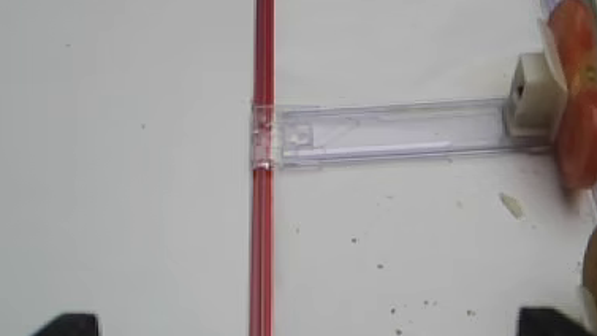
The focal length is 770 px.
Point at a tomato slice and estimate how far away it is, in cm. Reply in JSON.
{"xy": [583, 133], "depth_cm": 34.2}
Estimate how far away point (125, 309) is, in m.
0.364
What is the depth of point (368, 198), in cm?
38.7
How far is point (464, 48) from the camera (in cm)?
43.7
